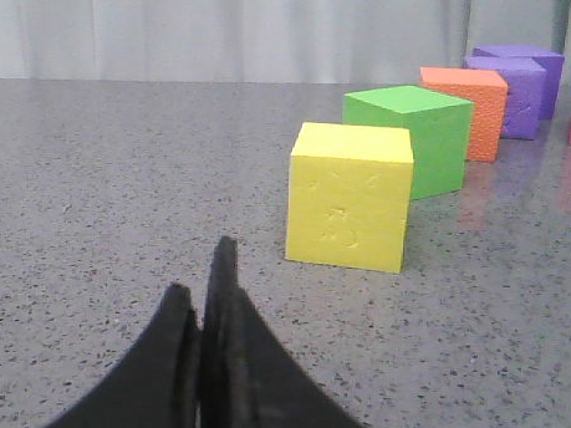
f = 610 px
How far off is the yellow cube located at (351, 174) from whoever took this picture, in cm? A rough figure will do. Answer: About 31cm.
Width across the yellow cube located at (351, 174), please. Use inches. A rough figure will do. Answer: About 2in.
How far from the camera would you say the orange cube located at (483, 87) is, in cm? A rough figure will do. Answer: About 46cm.
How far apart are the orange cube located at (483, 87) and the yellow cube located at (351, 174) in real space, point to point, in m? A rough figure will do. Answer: About 0.21m.
